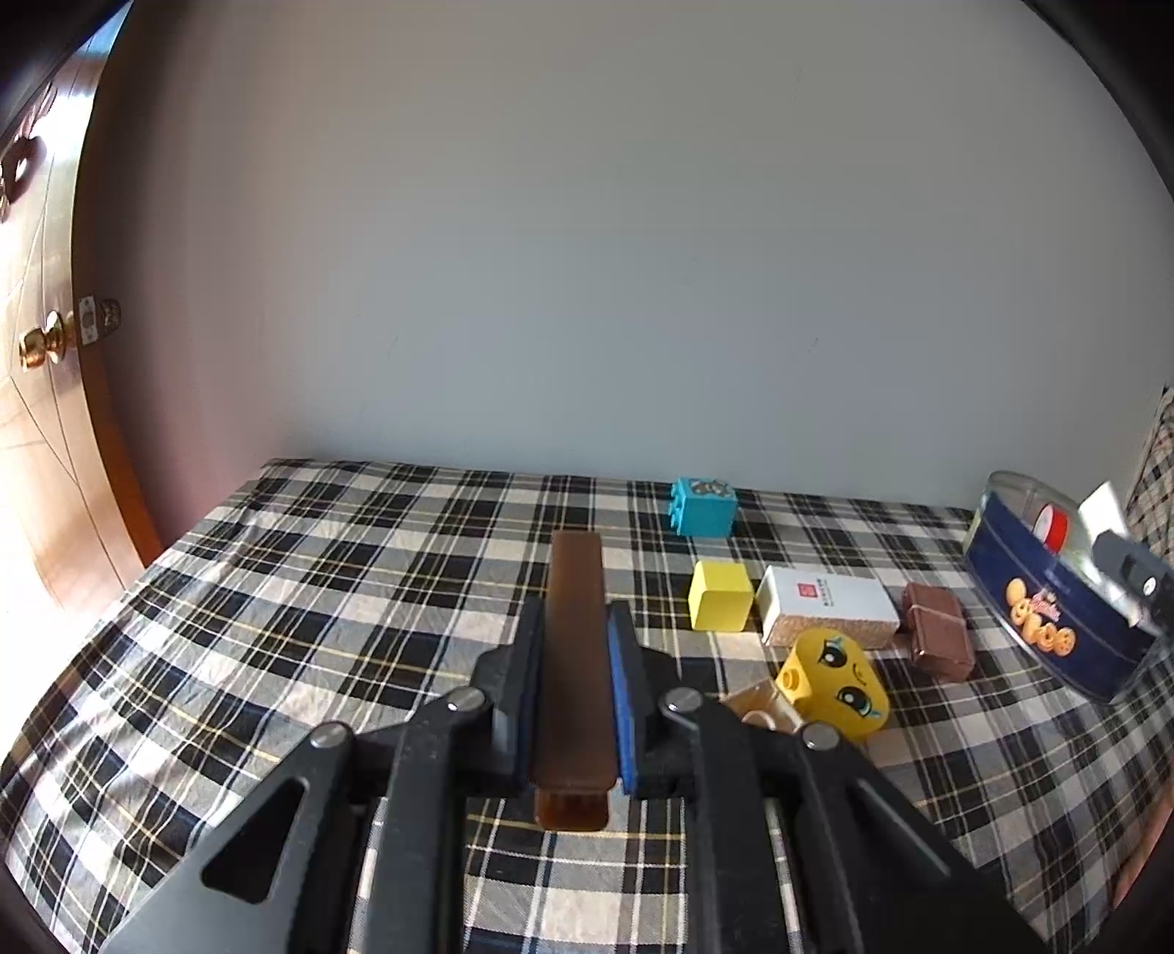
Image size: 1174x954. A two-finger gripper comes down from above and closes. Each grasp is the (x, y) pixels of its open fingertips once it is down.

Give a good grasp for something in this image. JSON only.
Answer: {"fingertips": [[665, 532], [740, 512]]}

